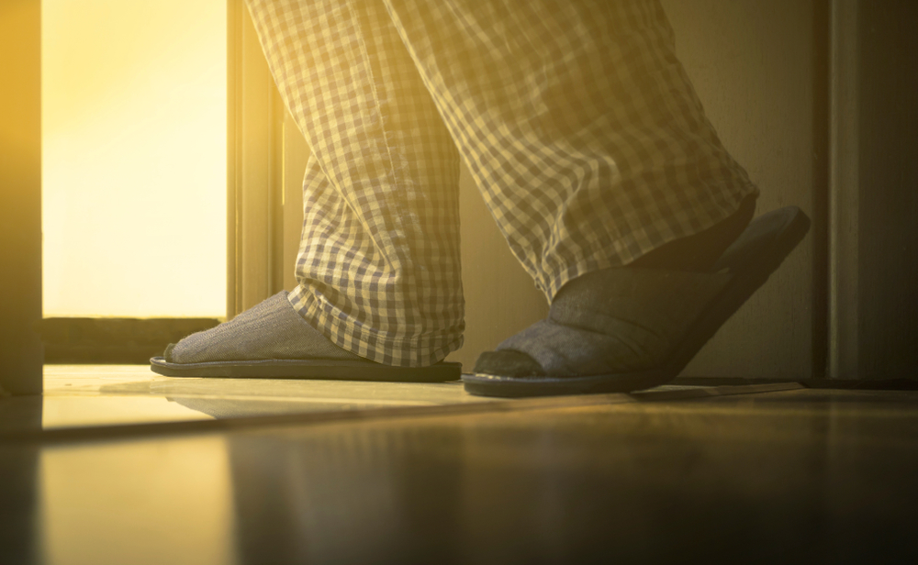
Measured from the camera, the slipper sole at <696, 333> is 67.8 centimeters away.
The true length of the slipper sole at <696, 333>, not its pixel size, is 27.5 centimeters.
